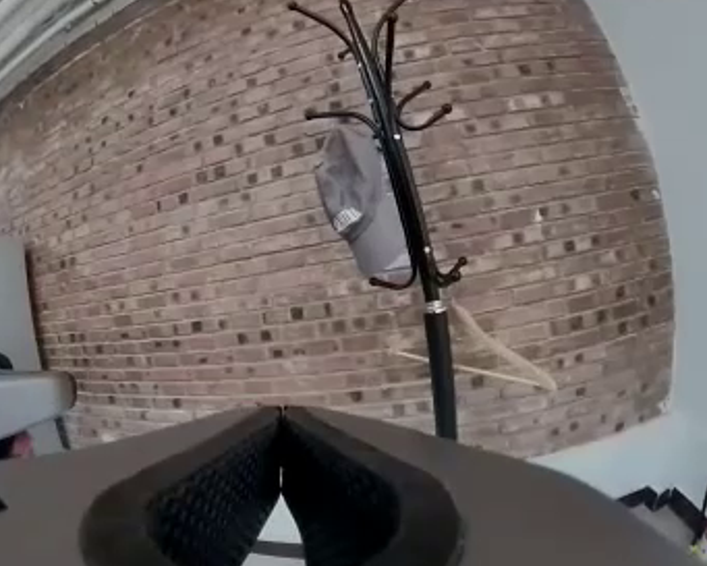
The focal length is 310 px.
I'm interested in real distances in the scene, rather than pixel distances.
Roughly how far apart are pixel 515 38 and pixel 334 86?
2.328ft

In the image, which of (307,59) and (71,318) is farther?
(71,318)

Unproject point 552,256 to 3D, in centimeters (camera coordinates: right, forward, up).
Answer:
(68.8, 103.3, 7.8)

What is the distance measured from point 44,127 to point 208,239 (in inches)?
51.04

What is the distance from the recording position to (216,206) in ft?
3.533

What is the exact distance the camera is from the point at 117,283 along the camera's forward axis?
1.151m

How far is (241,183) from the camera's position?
1060 mm

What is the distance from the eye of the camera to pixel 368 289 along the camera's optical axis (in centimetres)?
108.2

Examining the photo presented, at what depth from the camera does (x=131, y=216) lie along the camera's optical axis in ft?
3.624

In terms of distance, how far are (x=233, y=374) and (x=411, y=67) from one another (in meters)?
1.329

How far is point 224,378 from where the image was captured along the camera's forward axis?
1168 millimetres

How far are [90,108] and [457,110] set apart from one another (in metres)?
1.658

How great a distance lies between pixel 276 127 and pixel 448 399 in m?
1.025

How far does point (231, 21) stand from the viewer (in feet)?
3.188

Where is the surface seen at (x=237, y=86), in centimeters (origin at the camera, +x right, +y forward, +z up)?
(-42.6, 101.0, 76.3)

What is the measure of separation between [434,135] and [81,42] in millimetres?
1884

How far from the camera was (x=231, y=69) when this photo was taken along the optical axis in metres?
1.002

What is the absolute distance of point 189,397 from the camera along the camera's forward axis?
1195 mm

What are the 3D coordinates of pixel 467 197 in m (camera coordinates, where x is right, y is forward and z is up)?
(0.386, 1.024, 0.274)
